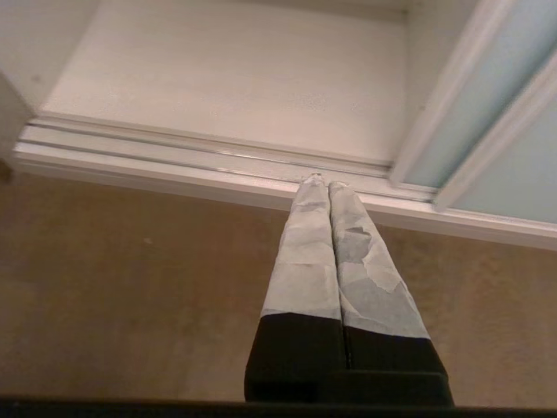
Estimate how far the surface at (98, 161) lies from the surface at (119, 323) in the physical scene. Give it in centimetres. About 31.3 cm, straight-line.
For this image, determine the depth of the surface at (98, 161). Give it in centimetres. 74.2 cm from the camera.
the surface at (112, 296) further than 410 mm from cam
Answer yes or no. Yes
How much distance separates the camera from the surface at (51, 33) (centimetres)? I'd estimate 77.8 cm.
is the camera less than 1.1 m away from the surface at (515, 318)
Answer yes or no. Yes
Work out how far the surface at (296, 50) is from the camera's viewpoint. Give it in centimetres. 86.6 cm from the camera.
